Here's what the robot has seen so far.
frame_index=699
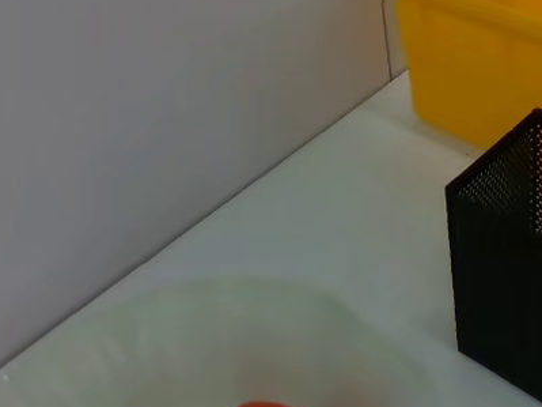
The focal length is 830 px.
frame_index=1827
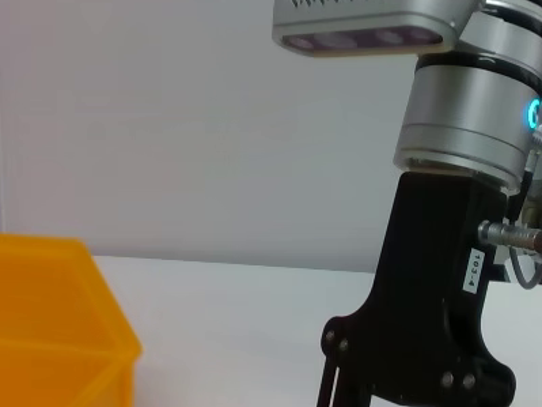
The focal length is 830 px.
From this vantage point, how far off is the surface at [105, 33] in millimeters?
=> Depth: 783 millimeters.
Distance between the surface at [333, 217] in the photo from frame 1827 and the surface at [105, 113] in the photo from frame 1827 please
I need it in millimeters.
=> They're about 239 millimeters apart.
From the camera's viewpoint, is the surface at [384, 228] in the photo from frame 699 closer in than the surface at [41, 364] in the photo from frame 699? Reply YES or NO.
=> NO
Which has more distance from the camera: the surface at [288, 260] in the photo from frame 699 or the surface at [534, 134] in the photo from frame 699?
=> The surface at [288, 260] in the photo from frame 699, I'd say.
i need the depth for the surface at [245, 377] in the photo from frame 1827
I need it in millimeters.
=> The surface at [245, 377] in the photo from frame 1827 sits about 574 millimeters away.
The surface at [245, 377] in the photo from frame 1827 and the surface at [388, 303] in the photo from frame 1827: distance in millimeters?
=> I get 239 millimeters.
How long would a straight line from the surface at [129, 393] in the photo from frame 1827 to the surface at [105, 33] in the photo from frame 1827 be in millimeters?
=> 418 millimeters or so.
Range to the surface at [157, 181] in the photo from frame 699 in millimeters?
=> About 495 millimeters from the camera.
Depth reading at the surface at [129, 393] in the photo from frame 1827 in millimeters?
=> Close to 468 millimeters.
